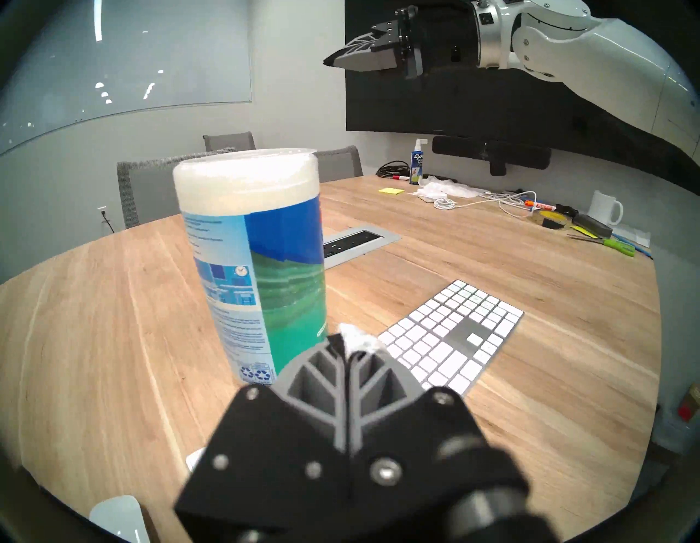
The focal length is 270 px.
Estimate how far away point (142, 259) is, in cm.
51.9
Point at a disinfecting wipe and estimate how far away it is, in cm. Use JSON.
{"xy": [249, 204], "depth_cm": 16.0}
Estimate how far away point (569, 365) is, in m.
0.27
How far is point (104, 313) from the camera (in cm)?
35.5
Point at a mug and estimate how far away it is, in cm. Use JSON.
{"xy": [601, 204], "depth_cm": 71.2}
